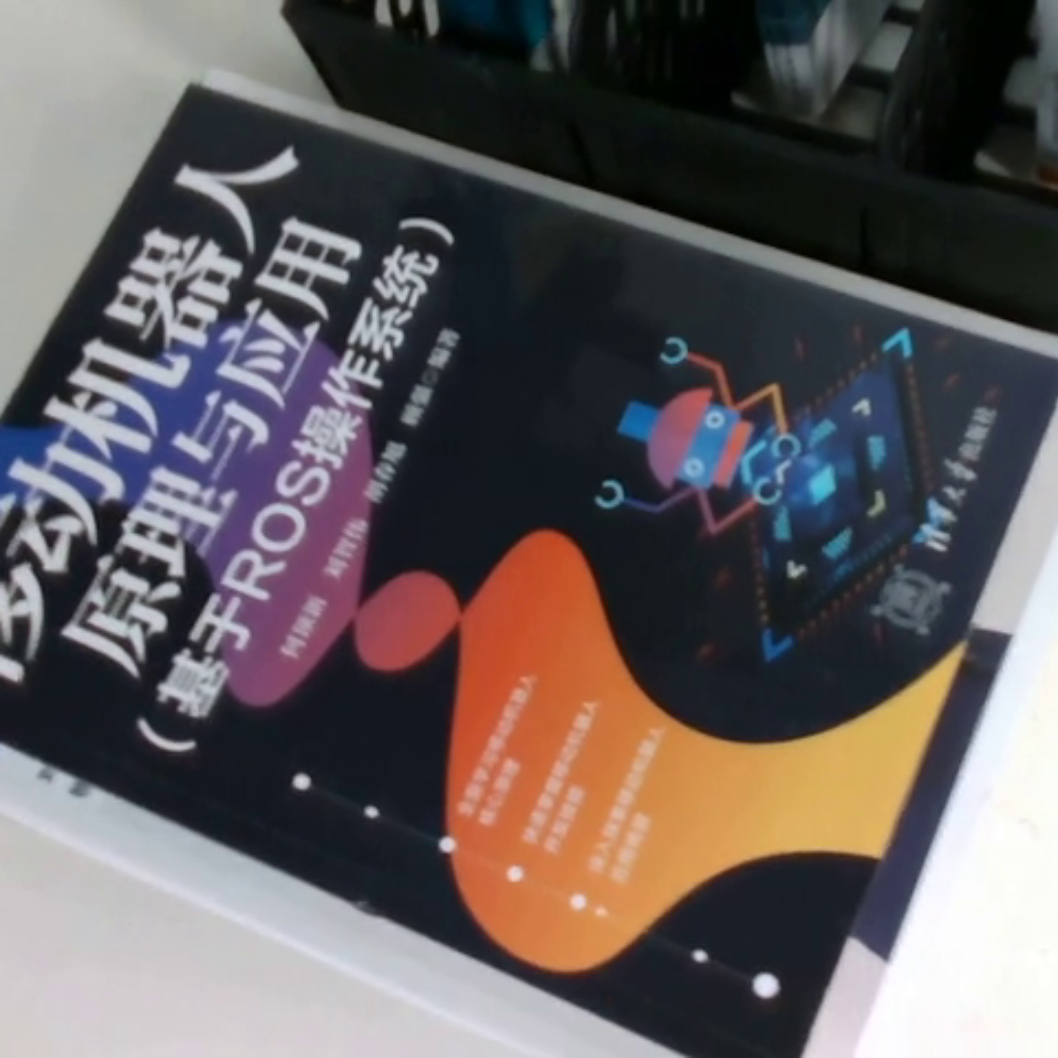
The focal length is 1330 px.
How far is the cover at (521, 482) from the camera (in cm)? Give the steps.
Actual span ≈ 17.4 cm
Endpoints: (382, 917), (605, 220)
Span in pixels = sqrt((605 - 382)^2 + (917 - 220)^2) = 732 px
Distance = focal length * actual span / span in pixels = 1330 * 17.4 / 732 = 31.6 cm
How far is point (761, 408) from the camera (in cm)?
31.4
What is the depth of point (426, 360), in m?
0.33
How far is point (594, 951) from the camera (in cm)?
28.4
